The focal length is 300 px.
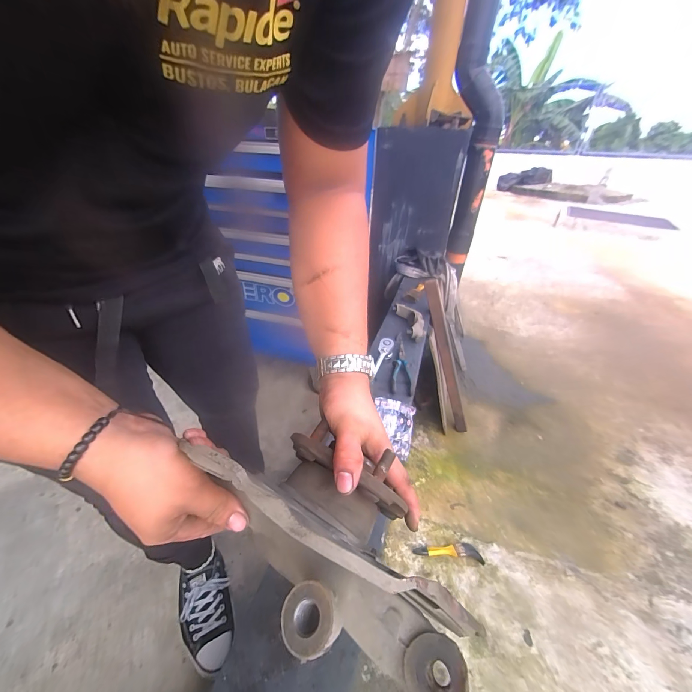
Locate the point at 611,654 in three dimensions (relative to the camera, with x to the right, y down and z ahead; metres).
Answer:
(0.621, 0.721, 0.691)

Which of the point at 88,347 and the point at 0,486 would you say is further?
the point at 0,486

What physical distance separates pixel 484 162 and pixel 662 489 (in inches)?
55.28

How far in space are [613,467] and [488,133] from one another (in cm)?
137.6

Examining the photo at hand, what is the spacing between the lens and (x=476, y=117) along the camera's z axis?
117.8 cm

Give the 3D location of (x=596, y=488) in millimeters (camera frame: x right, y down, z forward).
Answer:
(885, 502, 1045)

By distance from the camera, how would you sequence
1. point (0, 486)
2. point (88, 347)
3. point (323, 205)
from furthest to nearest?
1. point (0, 486)
2. point (88, 347)
3. point (323, 205)

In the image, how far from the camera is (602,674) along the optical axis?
666 mm

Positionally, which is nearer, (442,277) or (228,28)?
(228,28)

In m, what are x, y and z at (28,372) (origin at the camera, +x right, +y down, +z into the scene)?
(-0.229, 0.019, 0.214)

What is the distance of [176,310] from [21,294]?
0.162m

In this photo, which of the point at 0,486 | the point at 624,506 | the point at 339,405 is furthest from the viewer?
the point at 624,506

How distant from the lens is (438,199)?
3.906 feet

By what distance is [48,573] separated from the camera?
0.741 meters

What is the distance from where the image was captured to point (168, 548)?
2.121 ft

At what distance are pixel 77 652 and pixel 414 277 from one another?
1.418 meters

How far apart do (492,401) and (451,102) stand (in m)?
1.235

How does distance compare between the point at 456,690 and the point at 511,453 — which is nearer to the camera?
the point at 456,690

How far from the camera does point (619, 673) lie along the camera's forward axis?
668 millimetres

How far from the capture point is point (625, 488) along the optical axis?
103.9 cm

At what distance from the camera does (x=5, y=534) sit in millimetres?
799

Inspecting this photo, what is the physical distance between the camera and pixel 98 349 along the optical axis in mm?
357

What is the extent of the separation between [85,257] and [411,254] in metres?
1.137
